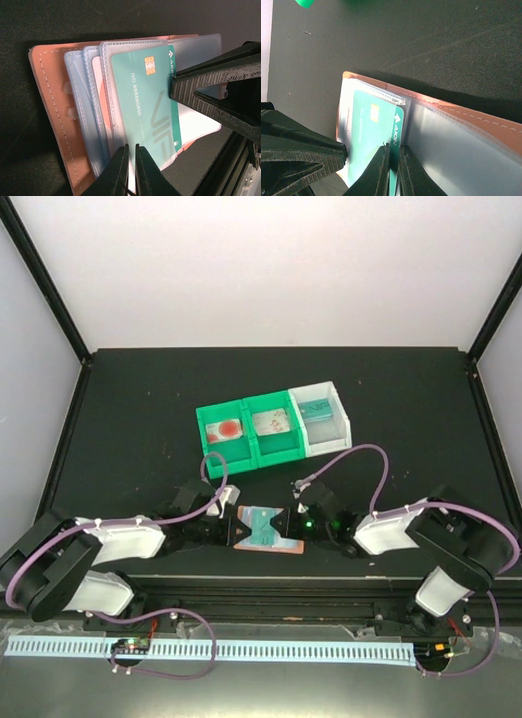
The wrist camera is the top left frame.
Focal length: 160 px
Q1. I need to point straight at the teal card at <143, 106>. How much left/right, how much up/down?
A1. right by 1 cm and up by 2 cm

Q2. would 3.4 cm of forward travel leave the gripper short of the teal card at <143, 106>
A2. no

